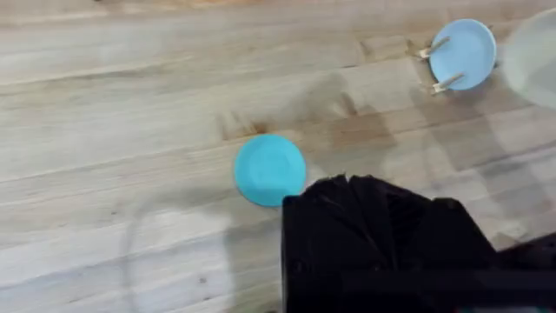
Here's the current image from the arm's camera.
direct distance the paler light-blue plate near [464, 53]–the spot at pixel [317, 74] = 24.5 cm
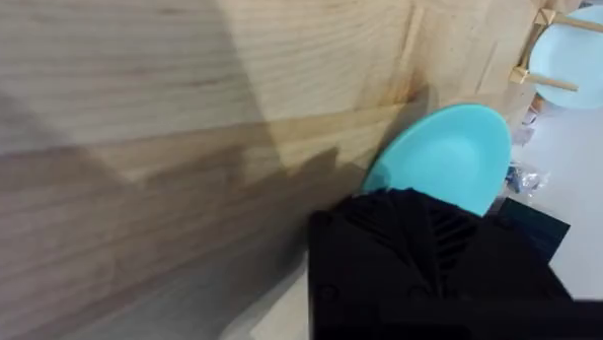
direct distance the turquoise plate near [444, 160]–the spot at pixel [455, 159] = 0.8 cm
